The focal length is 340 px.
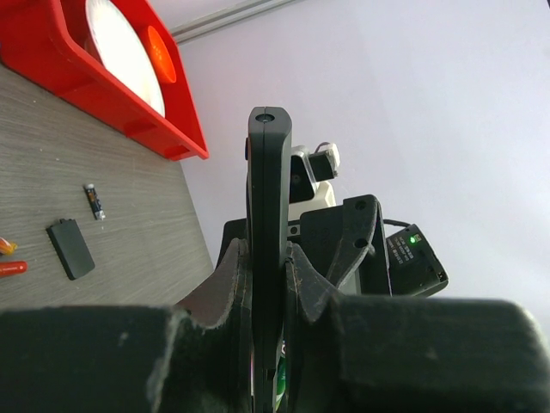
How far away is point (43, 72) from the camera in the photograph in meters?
0.343

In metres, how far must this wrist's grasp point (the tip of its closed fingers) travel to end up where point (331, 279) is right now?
0.047

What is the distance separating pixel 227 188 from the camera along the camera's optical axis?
80.3cm

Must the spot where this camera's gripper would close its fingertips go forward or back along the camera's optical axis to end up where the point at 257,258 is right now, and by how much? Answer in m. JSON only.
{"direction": "back", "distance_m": 0.043}

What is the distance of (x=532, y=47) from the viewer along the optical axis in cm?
77.3

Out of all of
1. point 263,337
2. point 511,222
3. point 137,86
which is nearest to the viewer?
point 263,337

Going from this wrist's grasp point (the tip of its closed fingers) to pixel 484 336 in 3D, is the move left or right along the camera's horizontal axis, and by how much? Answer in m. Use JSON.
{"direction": "right", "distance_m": 0.024}

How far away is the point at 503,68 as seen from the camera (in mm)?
774

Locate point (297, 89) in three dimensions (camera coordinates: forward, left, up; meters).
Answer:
(0.801, -0.052, 0.283)

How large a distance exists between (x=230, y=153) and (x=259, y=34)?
29.5 centimetres

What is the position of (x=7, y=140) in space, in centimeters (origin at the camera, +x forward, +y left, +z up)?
(30.1, 24.2, 6.1)

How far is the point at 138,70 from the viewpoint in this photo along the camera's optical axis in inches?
22.92

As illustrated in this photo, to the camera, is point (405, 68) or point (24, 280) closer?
point (24, 280)

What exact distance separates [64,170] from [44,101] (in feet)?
0.261

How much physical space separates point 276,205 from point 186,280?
1.762 feet

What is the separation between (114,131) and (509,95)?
2.757 feet

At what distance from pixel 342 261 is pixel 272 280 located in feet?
0.297

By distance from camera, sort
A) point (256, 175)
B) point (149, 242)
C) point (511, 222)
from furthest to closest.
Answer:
point (511, 222) → point (149, 242) → point (256, 175)

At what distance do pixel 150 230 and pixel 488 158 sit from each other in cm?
74.6

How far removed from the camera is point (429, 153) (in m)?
0.782

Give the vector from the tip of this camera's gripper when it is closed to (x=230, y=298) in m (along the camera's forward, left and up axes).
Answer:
(-0.066, 0.008, -0.004)

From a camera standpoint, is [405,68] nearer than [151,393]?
No

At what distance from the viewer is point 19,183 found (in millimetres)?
299

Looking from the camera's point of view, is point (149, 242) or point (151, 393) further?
point (149, 242)

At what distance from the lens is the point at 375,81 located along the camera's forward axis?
0.792 meters

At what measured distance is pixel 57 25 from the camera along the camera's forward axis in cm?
29.9

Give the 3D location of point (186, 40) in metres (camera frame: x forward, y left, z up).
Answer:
(0.814, 0.216, 0.409)
